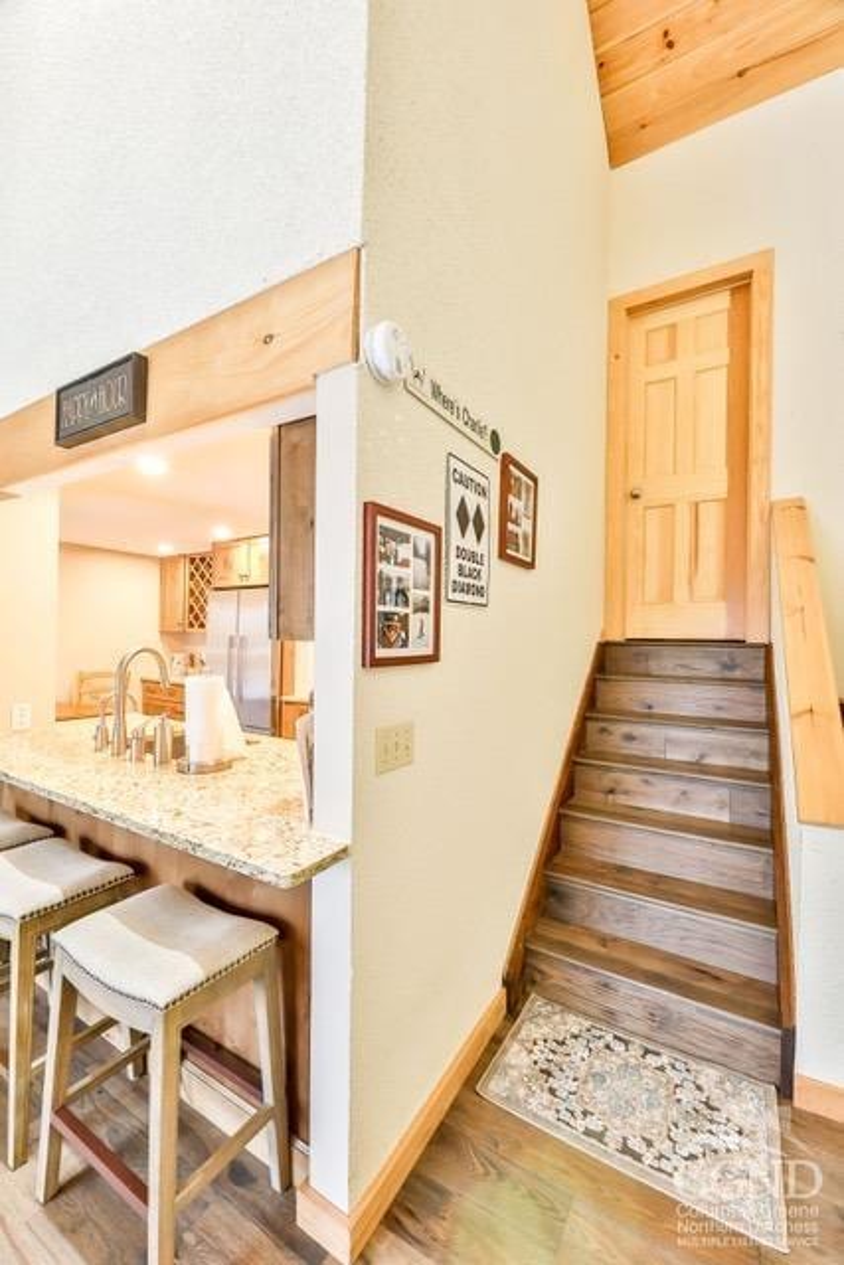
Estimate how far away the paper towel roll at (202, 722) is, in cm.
182.8
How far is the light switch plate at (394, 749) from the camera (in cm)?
130.8
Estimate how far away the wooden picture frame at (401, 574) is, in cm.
130.7
